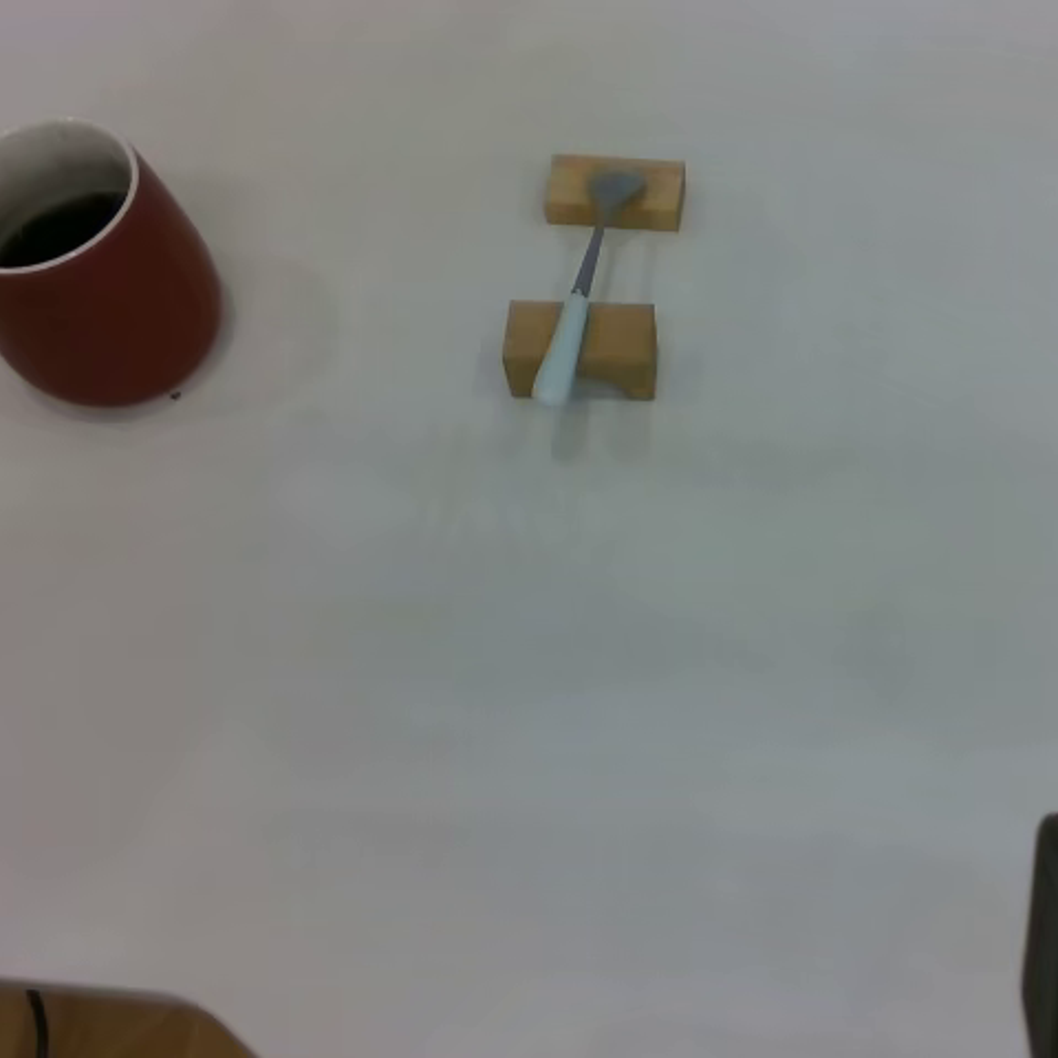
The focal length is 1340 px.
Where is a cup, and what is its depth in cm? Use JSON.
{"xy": [102, 276], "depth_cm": 51.1}
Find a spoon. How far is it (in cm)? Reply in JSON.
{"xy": [616, 186], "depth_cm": 60.6}
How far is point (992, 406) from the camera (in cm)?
55.9
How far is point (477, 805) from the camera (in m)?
0.479
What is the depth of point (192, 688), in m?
0.502
